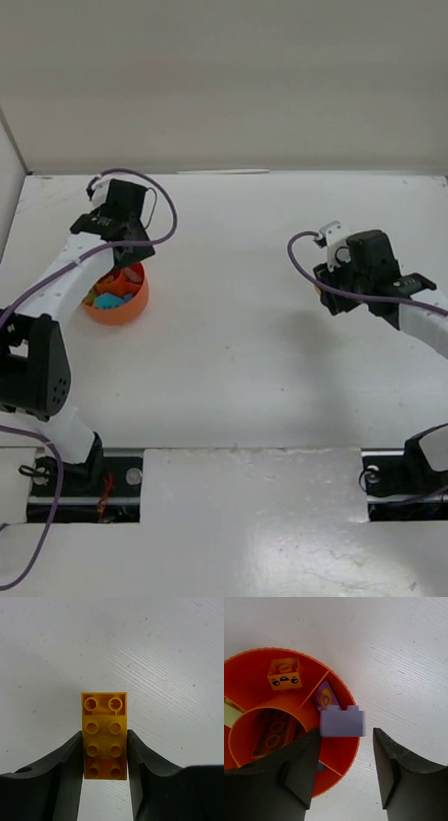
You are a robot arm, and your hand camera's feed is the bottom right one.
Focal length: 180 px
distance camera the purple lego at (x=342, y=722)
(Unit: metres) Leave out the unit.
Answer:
0.128
